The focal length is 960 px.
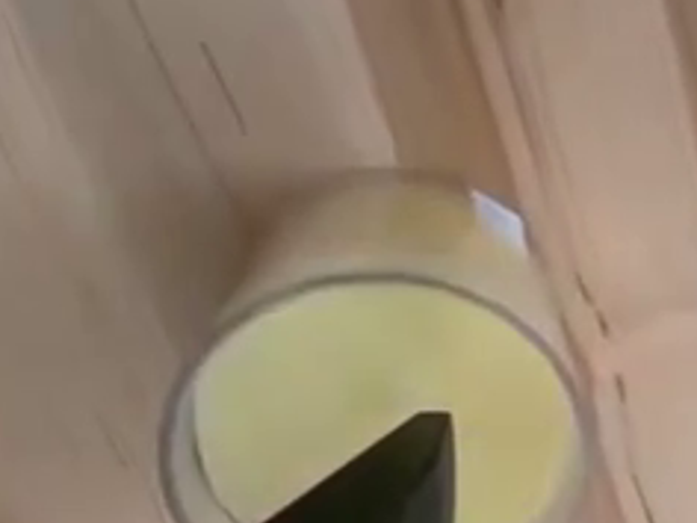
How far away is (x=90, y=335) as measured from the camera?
0.163m

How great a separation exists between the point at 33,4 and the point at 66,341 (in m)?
0.052

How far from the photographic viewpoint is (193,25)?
0.473 feet

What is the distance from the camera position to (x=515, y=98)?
0.142m

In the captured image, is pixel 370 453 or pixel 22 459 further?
pixel 22 459

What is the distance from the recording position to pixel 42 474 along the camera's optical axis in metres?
0.173

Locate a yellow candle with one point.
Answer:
[373,432]

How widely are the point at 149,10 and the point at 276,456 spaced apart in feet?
0.214

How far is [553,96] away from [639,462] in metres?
0.067

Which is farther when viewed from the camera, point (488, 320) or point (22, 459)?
point (22, 459)

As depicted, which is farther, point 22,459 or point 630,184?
point 22,459

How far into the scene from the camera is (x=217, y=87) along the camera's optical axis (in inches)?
5.78

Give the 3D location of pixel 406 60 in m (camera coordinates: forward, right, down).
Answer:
(0.142, 0.009, -0.029)

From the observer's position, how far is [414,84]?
0.143m

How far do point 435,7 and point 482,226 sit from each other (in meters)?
0.032

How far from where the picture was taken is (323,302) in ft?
0.402

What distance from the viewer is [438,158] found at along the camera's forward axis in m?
0.147

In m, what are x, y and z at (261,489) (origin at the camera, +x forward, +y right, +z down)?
(0.130, -0.011, 0.030)
